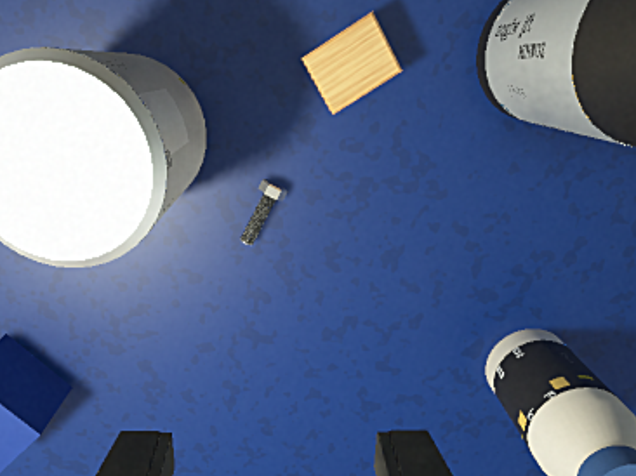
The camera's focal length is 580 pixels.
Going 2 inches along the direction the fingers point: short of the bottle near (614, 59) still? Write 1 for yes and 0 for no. 1
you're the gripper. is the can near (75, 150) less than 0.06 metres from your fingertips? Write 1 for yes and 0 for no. 0
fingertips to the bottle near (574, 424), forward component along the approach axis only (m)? The bottle near (574, 424): 0.118 metres.
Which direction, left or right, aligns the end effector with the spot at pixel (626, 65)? Should be right.
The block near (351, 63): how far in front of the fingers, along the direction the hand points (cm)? 18.2 centimetres from the fingertips.
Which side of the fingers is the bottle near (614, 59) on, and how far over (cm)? Maybe 9.8 centimetres to the right.
